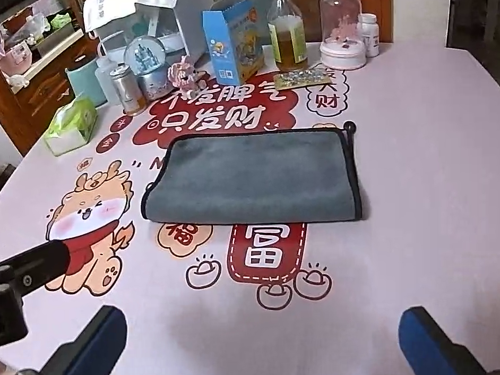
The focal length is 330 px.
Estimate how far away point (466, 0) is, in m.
2.12
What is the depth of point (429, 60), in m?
0.64
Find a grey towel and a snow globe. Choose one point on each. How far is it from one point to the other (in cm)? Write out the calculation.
Grey towel: at (298, 175), depth ≈ 44.6 cm
Snow globe: at (342, 48), depth ≈ 62.4 cm
Offset in the image plane ≈ 32.9 cm
Depth offset = 62.4 - 44.6 = 17.8 cm
Distance = √(offset in the image plane² + depth offset²) = √(32.9² + 17.8²) = 37.4 cm
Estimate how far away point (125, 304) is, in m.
0.37
